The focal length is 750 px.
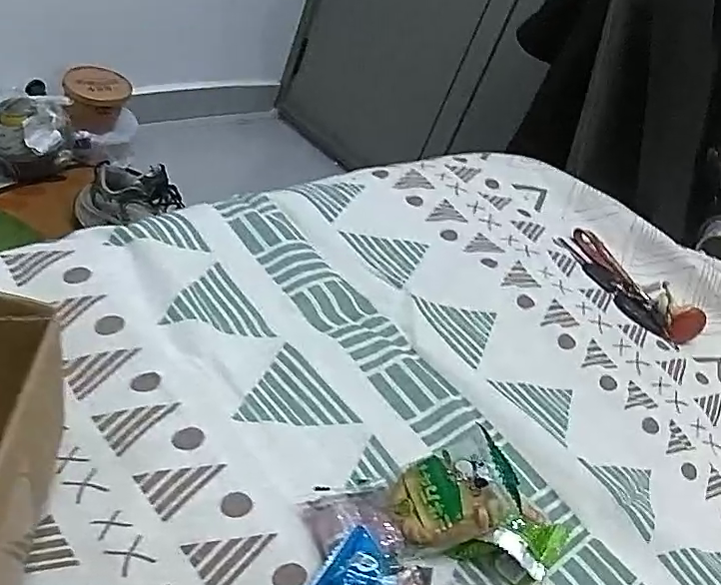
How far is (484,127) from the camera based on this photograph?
1.444 metres

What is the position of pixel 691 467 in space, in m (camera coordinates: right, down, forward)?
(0.249, 0.117, 0.502)

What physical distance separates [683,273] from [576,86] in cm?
33.3

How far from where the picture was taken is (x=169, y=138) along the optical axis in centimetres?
154.8

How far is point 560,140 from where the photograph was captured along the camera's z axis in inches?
37.08

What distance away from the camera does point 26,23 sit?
48.23 inches

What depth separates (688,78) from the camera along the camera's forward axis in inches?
29.14

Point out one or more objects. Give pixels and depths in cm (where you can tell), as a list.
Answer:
- cardboard box [13, 413]
- bed [353, 293]: 51.7 cm

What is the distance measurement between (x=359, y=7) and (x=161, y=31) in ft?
1.427

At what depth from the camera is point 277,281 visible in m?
0.504

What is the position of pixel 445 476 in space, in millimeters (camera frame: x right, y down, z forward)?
(45, 93, 373)

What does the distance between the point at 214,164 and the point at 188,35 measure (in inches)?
11.59

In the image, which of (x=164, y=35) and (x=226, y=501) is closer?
(x=226, y=501)

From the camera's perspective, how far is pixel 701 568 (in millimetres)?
415

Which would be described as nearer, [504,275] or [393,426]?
[393,426]

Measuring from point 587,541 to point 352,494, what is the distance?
0.520ft

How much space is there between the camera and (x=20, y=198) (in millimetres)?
1199

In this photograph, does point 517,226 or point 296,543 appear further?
point 517,226
